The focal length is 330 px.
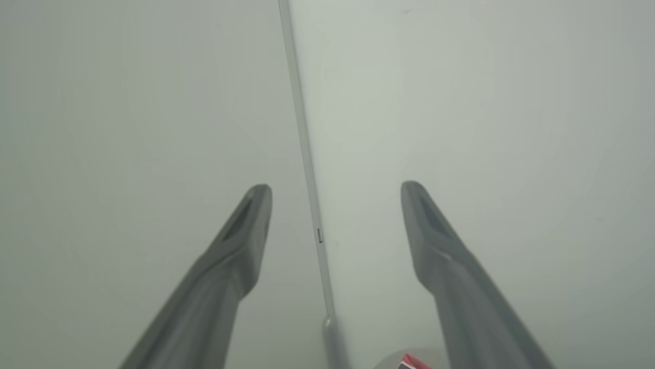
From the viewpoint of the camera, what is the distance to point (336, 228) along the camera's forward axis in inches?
31.24

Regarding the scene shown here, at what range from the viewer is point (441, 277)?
0.238 ft

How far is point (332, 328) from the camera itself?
836 millimetres

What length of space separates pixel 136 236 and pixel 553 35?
2.281ft

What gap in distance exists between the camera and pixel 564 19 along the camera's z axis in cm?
46.0

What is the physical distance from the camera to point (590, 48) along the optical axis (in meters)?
0.449

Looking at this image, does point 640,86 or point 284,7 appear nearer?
point 640,86

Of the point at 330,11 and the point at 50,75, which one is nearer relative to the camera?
the point at 50,75

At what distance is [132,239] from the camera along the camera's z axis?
1.526 feet

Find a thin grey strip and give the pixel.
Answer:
[300, 106]

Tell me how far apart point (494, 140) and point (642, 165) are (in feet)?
0.712

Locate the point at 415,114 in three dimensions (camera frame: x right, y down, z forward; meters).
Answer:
(0.173, -0.139, 0.625)

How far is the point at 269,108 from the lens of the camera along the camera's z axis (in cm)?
68.4

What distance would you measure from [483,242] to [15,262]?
0.678 meters

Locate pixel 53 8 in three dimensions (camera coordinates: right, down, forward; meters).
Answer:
(-0.332, -0.213, 0.391)

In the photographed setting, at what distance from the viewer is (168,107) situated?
1.675 feet

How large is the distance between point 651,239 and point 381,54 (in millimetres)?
556

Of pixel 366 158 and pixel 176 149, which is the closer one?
pixel 176 149
